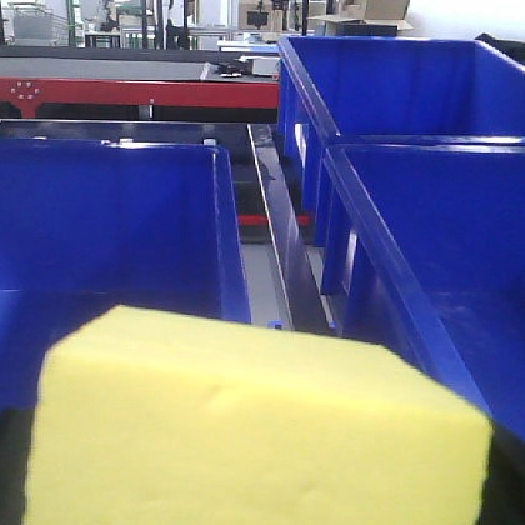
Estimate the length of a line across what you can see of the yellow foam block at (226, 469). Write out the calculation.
True span ≈ 6.1 cm
Opposite edges: (29, 449), (483, 497)
Apparent span = sqrt((483 - 29)^2 + (497 - 449)^2) = 457 px
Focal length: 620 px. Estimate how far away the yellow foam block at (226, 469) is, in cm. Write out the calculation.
Depth = focal length * true span / apparent span = 620 * 6.1 / 457 = 8.3 cm
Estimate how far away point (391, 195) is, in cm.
63.5
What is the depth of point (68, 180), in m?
0.623
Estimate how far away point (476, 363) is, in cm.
59.4
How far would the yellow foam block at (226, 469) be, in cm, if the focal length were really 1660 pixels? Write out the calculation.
Depth = focal length * true span / apparent span = 1660 * 6.1 / 457 = 22.2 cm
